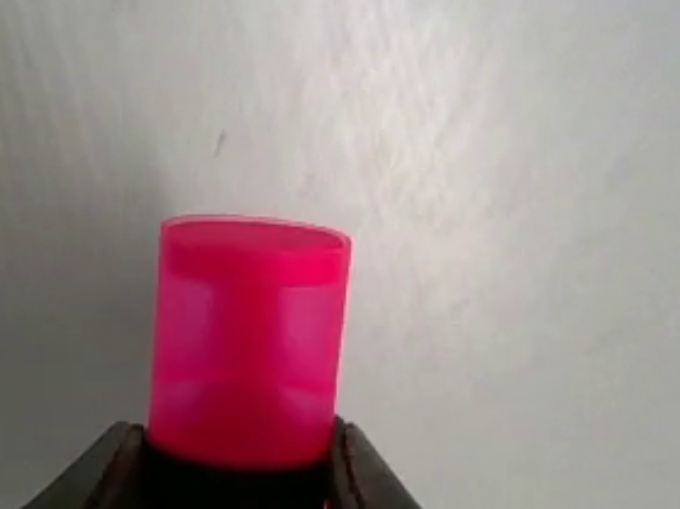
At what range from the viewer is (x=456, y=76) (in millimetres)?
227

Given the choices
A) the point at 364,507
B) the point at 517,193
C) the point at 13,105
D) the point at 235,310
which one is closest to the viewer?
the point at 364,507

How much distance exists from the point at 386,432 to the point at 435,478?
1.8 cm

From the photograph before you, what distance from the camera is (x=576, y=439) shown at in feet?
0.798

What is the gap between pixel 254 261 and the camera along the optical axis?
0.124m

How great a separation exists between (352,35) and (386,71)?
0.011 m

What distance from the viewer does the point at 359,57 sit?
0.223m

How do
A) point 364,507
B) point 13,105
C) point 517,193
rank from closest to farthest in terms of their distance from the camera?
point 364,507
point 13,105
point 517,193

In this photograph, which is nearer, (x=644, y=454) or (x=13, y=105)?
(x=13, y=105)

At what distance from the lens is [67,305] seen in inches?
8.64

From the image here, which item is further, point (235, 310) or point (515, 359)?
point (515, 359)

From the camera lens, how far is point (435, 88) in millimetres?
226

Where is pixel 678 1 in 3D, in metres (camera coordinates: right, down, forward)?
(0.078, -0.058, 0.232)

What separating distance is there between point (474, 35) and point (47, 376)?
12.7 cm

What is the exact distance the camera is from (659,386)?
0.245 metres

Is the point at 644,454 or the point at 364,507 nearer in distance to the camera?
the point at 364,507

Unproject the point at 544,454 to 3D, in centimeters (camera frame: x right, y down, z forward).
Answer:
(5.2, 5.1, 24.3)

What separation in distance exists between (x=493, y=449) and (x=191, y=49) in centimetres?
12.1

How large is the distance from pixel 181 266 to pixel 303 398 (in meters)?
0.024

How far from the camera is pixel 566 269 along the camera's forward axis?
0.237 m

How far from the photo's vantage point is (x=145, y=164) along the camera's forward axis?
8.59 inches

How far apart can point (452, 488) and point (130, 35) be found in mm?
134

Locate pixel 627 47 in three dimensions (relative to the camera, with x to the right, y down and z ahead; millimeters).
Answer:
(67, -48, 232)
